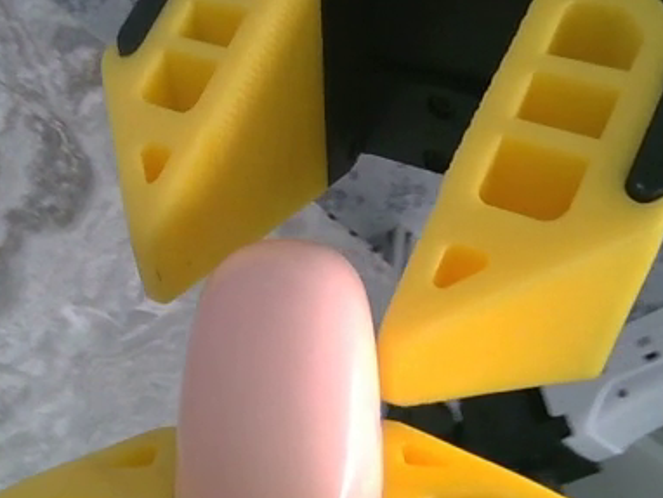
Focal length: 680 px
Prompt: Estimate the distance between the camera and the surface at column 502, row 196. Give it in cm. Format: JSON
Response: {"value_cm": 9.4}

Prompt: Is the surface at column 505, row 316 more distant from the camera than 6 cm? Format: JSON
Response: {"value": true}

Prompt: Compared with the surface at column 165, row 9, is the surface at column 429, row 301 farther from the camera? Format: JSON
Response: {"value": false}

